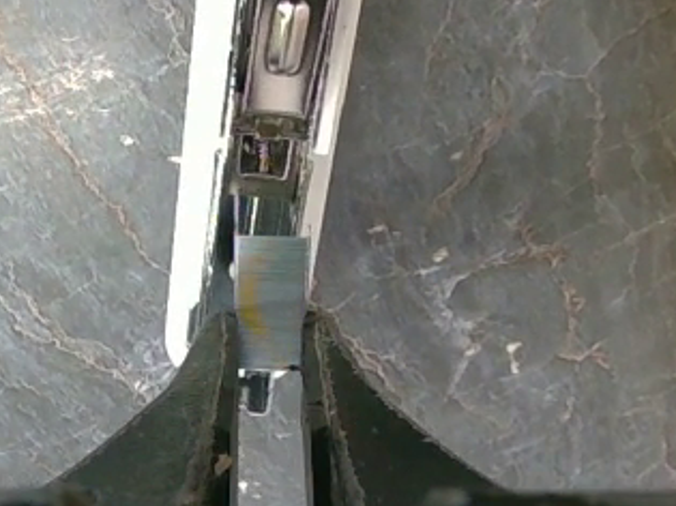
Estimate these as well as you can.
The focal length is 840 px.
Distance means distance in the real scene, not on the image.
From the spot at pixel (142, 391) to the spot at pixel (438, 266) it is 2.9 inches.
The picture puts the spot at pixel (237, 198) at a depth of 5.6 inches.
The range from the camera to the spot at pixel (78, 125) is 6.5 inches.
